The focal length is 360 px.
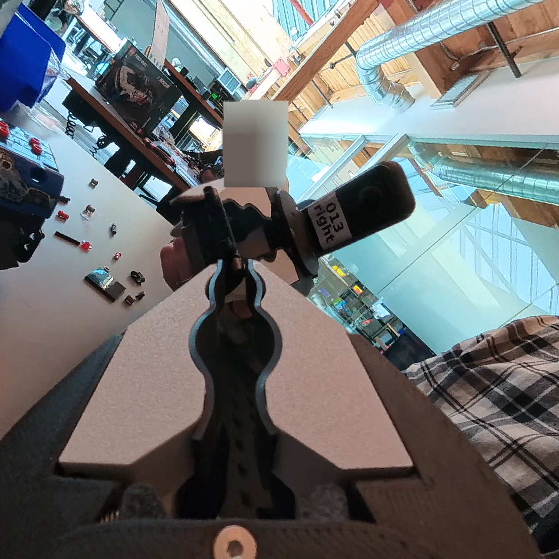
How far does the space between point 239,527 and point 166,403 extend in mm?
30

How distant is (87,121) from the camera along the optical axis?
1510 millimetres

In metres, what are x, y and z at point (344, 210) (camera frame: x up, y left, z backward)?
(0.053, -0.047, -0.292)

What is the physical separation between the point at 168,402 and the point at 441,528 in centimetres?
5.2

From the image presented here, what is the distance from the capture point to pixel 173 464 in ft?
0.209

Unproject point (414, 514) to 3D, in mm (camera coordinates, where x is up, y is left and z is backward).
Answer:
(-38, -21, -58)

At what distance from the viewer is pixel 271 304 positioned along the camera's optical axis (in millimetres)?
106

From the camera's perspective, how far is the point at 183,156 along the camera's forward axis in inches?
92.60

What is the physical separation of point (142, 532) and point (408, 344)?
330.2 centimetres

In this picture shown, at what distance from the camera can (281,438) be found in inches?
2.64

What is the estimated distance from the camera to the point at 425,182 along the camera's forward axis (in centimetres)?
438.7

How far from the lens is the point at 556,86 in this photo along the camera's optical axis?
9.693 feet

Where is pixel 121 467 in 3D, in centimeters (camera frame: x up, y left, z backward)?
(-3.3, 2.8, -5.8)

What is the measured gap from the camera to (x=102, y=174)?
0.555 metres

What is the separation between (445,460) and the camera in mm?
67
